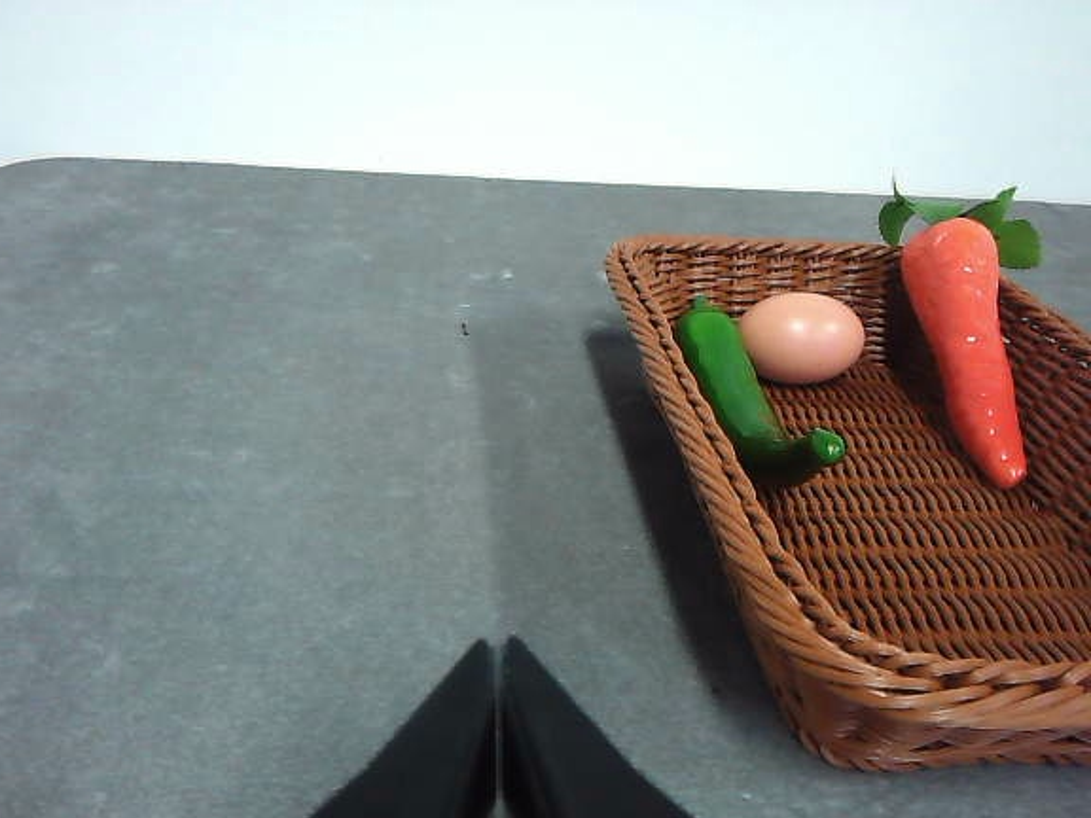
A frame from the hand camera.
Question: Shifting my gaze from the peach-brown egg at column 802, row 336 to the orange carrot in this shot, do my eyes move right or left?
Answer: right

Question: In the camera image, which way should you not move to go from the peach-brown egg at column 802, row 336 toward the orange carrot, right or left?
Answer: left

